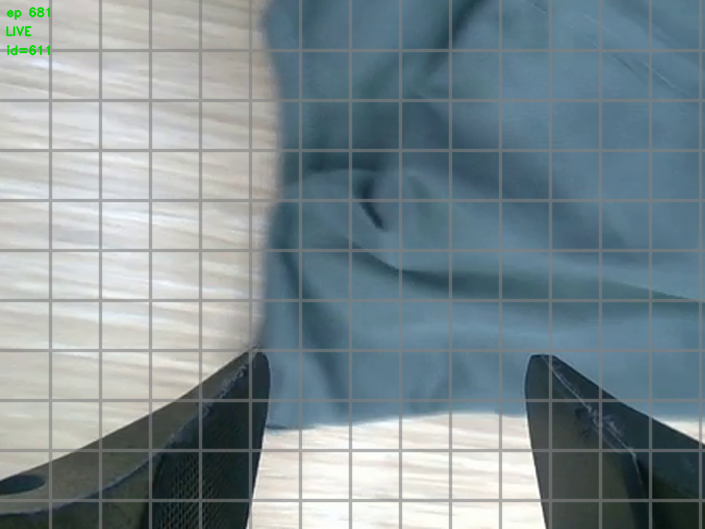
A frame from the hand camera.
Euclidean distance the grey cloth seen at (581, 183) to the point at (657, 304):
2.6 in
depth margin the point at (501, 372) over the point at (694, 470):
8.2 in
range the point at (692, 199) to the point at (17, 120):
10.4 in
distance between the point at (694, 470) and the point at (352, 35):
7.9 in
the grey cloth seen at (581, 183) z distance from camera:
10.1 in
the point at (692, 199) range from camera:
10.1 in
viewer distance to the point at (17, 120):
10.0 in
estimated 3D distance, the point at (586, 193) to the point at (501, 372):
3.4 in
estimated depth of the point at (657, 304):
10.7 in
